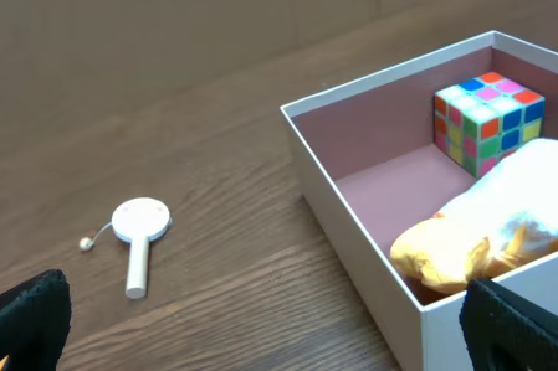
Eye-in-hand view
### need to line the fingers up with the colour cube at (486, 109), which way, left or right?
Right.

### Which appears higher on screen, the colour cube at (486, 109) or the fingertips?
The colour cube at (486, 109).

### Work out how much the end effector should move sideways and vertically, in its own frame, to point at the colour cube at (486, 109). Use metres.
0.164 meters right / 0.035 meters down.

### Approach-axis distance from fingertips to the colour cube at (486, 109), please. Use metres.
About 0.214 meters.

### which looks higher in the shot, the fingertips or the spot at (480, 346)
The fingertips.

